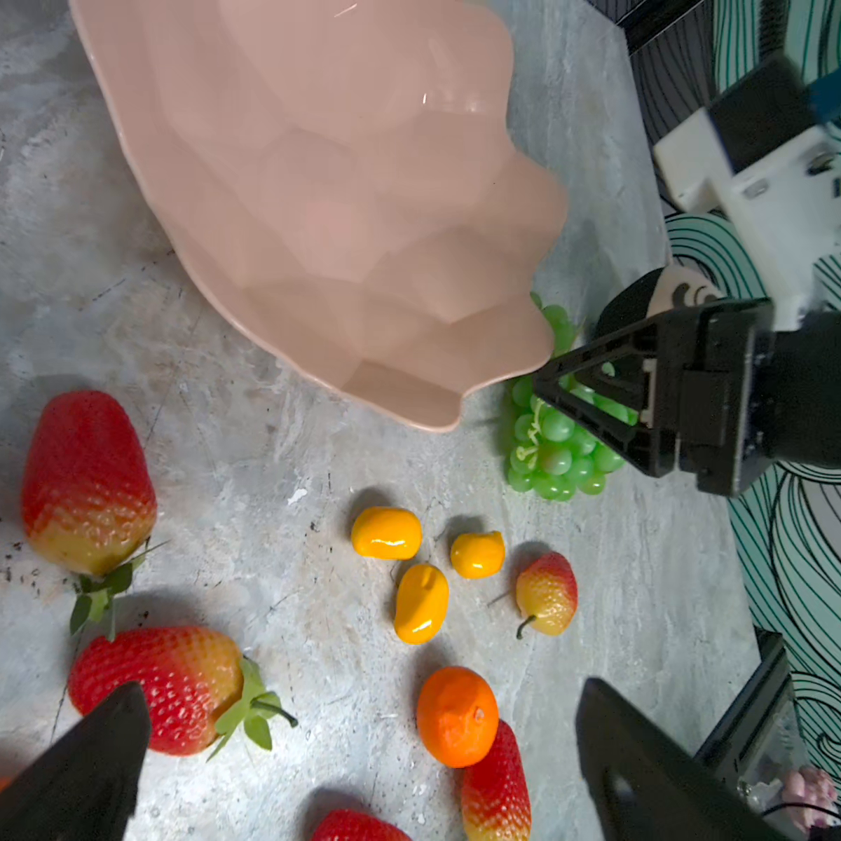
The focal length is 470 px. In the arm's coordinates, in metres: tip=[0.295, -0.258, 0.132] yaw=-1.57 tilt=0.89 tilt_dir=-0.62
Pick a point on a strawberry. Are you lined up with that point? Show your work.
Strawberry: pixel (160, 688)
Spot straight below the gripper: (207, 627)
Error right in the image ≈ -0.016 m
Error up in the image ≈ -0.016 m
Image right, in the arm's axes = (cos(yaw), sin(yaw)) = (cos(-1.57), sin(-1.57)) = (0.001, -1.000)
Image up, in the arm's axes = (-sin(yaw), cos(yaw)) = (1.000, 0.001)
Move = error right × image right + error up × image up = -0.016 × (0.001, -1.000) + (-0.016) × (1.000, 0.001) = (-0.016, 0.016) m
New position = tip + move = (0.295, -0.258) + (-0.016, 0.016) = (0.279, -0.242) m
Distance to move = √((-0.016)² + 0.016²) = 0.023 m
Lined up (within 0.02 m)? 0.023 ≥ 0.02, so no
